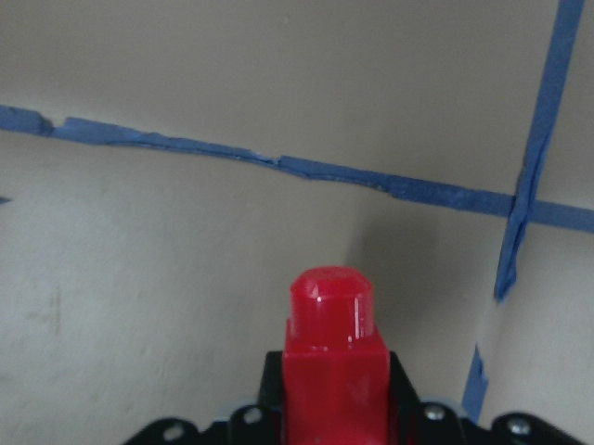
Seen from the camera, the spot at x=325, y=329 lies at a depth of 5 in.
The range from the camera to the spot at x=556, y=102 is 7 in.
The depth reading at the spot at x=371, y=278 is 8 in.
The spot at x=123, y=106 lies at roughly 7 in from the camera.
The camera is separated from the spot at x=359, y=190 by 7 in.
